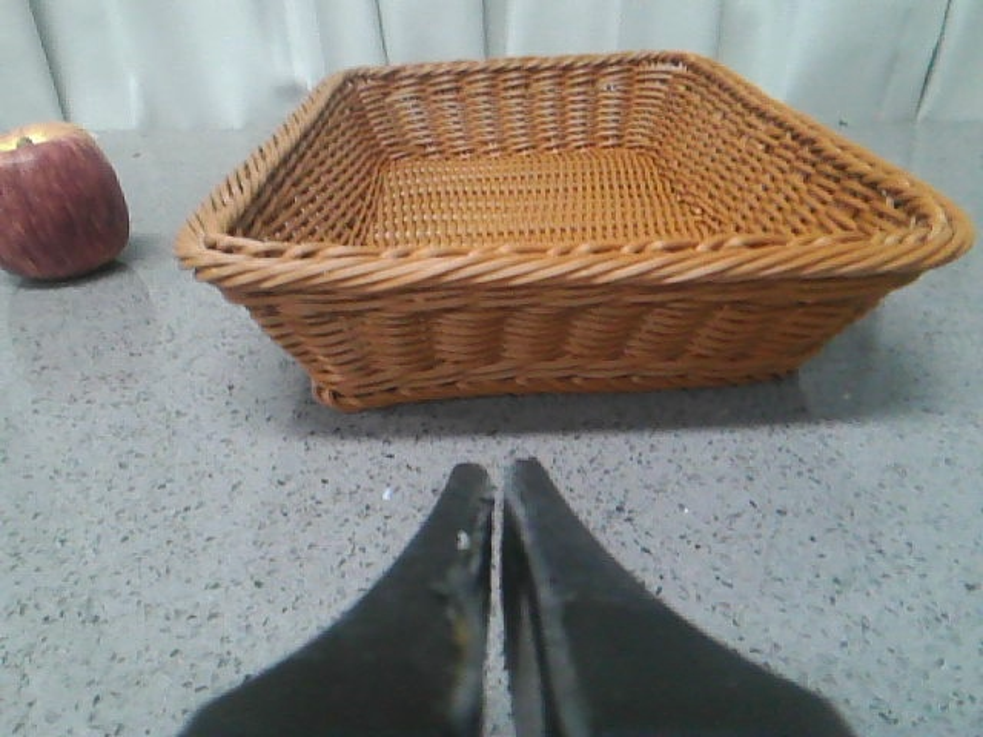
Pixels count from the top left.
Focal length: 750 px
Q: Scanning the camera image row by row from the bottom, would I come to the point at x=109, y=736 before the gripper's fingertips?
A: yes
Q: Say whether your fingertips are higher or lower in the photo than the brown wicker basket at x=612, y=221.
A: lower
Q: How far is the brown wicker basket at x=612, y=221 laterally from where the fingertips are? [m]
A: right: 0.065 metres
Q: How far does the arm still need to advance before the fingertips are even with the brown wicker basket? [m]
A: approx. 0.283 metres
